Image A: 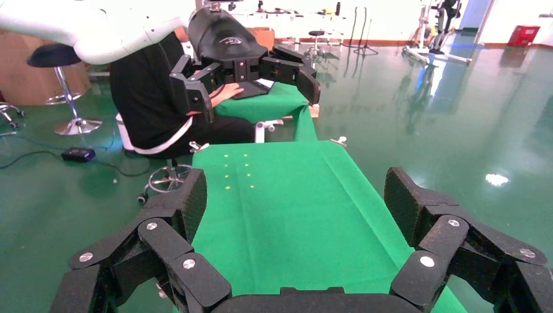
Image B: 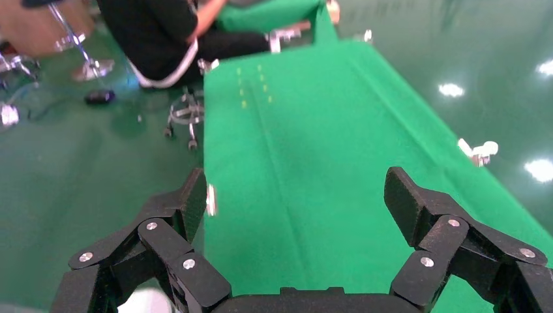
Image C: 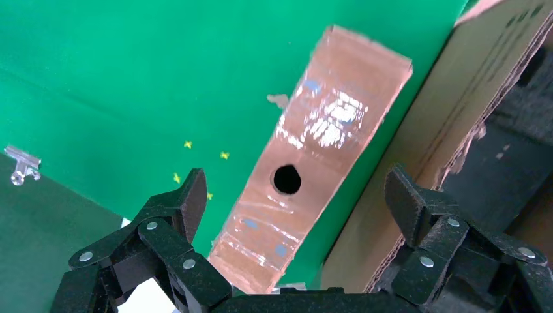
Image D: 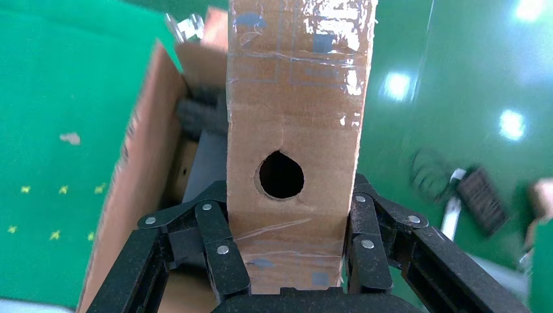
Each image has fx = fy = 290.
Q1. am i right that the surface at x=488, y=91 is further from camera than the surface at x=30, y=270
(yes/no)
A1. Yes.

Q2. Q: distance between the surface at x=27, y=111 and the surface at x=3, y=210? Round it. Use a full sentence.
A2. The distance from the surface at x=27, y=111 to the surface at x=3, y=210 is 0.2 meters.

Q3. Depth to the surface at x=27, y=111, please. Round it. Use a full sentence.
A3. The surface at x=27, y=111 has a depth from the camera of 0.5 meters.

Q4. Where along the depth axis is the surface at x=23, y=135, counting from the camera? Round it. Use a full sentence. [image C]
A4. The surface at x=23, y=135 lies at roughly 0.5 meters from the camera.

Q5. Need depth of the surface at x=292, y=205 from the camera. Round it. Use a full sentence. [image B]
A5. The camera is separated from the surface at x=292, y=205 by 0.5 meters.

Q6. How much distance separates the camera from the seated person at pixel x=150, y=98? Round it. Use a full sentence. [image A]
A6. The camera sees the seated person at pixel x=150, y=98 at a depth of 1.2 meters.

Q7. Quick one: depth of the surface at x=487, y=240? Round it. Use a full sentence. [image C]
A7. Measured from the camera, the surface at x=487, y=240 is 0.1 meters away.

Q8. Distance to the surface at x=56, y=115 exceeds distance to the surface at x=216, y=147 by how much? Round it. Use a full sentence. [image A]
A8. Relative to the surface at x=216, y=147, the surface at x=56, y=115 is further back by 1.8 meters.

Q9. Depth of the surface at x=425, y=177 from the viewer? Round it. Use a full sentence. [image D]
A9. The estimated depth of the surface at x=425, y=177 from the camera is 0.6 meters.

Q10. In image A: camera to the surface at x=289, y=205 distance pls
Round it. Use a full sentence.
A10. Along the camera's viewing axis, the surface at x=289, y=205 is 0.8 meters out.

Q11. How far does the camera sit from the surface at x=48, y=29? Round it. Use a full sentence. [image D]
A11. From where the picture was taken, the surface at x=48, y=29 is about 0.5 meters away.

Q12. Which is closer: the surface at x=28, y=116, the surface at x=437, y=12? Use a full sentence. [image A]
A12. Of the surface at x=437, y=12 and the surface at x=28, y=116, the one nearer the lens is the surface at x=28, y=116.

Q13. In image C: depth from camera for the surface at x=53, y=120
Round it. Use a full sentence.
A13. The distance between the lens and the surface at x=53, y=120 is 0.5 meters.

